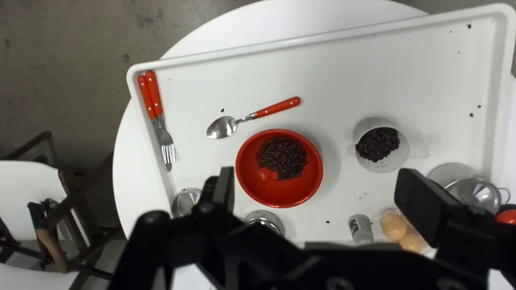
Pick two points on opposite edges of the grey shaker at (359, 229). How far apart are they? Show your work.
Real size ≈ 4.3 cm
Opposite edges: (350, 231), (371, 227)
Size in pixels = √((371 − 350)² + (231 − 227)²) = 21 px
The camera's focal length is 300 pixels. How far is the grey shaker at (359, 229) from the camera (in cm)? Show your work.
Distance from the camera = focal length × real size / size in pixels = 300 × 4.3 / 21 = 61.4 cm
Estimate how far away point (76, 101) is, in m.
1.642
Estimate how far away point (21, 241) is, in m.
1.350
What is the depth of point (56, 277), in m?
1.114
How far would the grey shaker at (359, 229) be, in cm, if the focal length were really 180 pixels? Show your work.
Distance from the camera = focal length × real size / size in pixels = 180 × 4.3 / 21 = 36.9 cm
